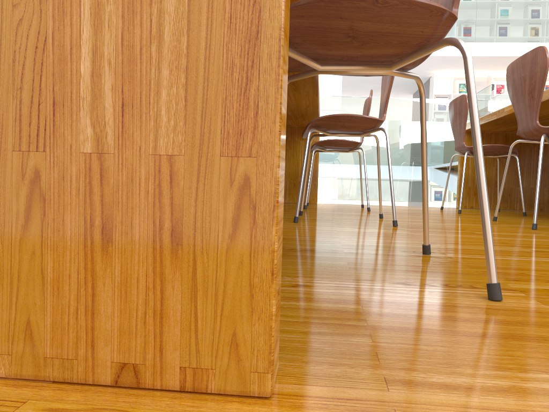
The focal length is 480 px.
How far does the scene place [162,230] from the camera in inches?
12.6

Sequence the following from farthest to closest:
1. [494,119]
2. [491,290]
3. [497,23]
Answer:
[497,23]
[494,119]
[491,290]

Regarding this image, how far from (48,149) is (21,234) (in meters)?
0.06

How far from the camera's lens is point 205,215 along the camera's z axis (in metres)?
0.32

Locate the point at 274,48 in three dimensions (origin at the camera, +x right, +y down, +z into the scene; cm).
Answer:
(0, -10, 31)

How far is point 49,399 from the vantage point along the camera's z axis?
0.31m

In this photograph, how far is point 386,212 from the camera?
8.74 ft

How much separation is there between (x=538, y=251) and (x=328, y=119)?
87cm

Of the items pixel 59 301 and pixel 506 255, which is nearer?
pixel 59 301

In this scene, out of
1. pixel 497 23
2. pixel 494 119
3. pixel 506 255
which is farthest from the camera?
pixel 497 23

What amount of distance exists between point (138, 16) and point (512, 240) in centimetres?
133

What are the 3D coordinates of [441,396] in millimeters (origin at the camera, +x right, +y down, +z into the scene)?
(116, 133, 331)

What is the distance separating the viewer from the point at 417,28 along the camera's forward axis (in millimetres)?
678

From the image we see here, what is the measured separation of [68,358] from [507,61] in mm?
9214

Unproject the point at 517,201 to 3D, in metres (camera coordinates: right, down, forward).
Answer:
(1.76, -0.03, 3.45)

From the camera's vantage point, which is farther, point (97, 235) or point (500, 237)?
point (500, 237)

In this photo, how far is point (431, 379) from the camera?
36cm

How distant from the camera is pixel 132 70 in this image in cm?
32

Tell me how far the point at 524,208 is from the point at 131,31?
2.84 m

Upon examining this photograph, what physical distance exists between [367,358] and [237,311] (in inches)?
5.7

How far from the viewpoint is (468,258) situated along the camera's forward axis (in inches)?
39.1

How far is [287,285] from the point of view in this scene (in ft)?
2.21

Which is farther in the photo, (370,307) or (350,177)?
(350,177)
